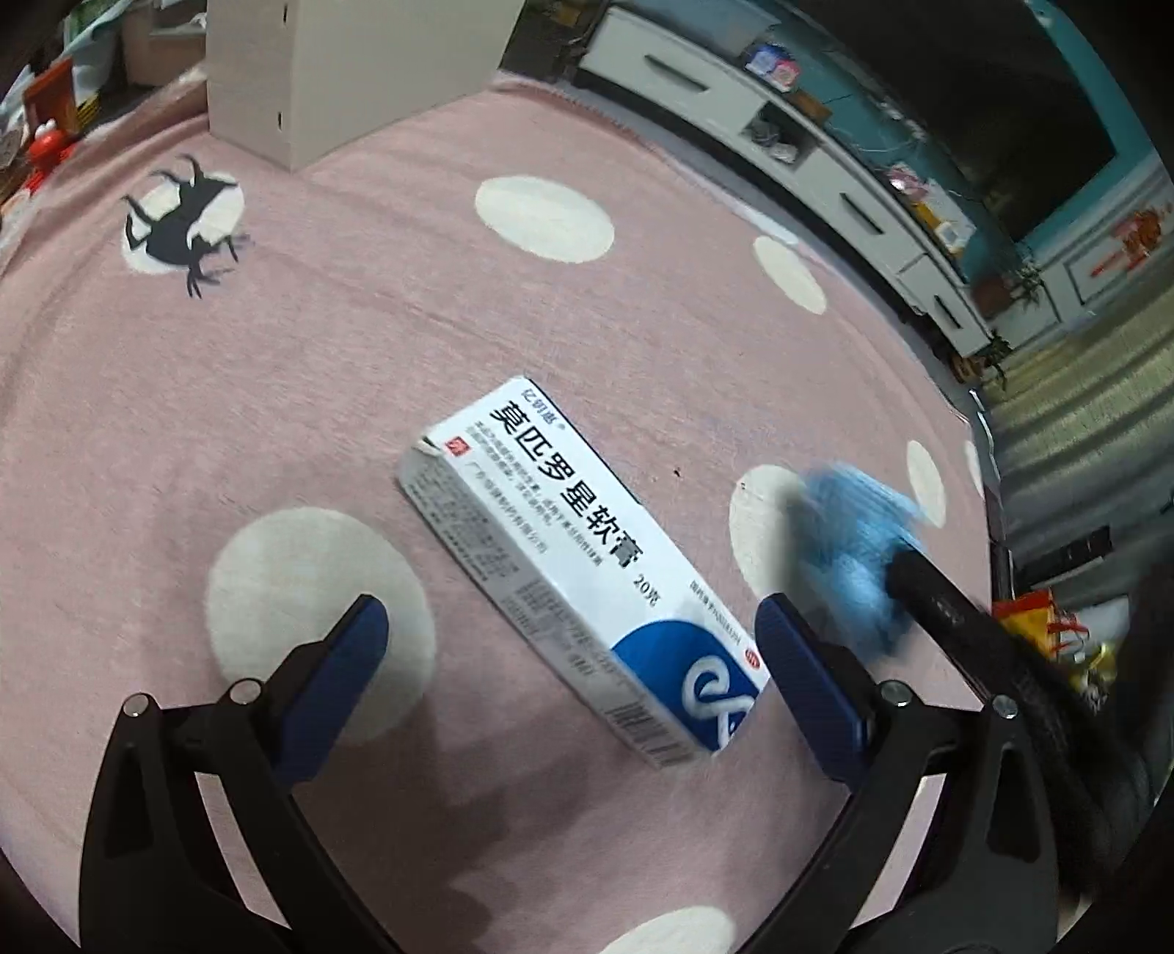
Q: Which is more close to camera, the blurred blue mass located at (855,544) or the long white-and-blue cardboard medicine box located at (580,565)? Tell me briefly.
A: The long white-and-blue cardboard medicine box sits closer.
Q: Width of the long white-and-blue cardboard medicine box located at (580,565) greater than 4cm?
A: yes
